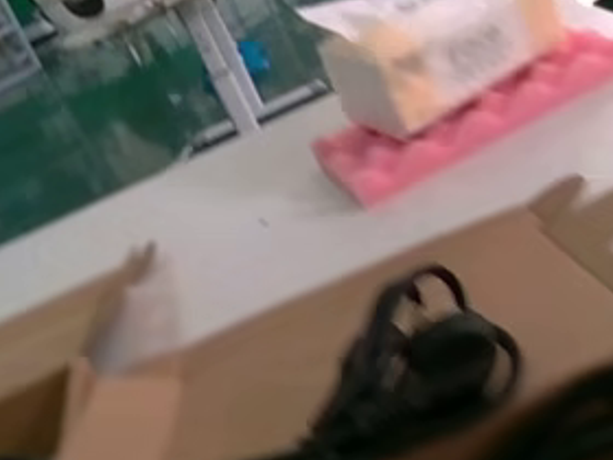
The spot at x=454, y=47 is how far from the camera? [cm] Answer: I'd say 60.7 centimetres.
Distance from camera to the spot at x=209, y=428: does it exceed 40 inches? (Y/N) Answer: N
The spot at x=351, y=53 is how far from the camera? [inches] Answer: 25.0 inches or so.
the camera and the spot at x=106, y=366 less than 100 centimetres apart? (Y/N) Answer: Y
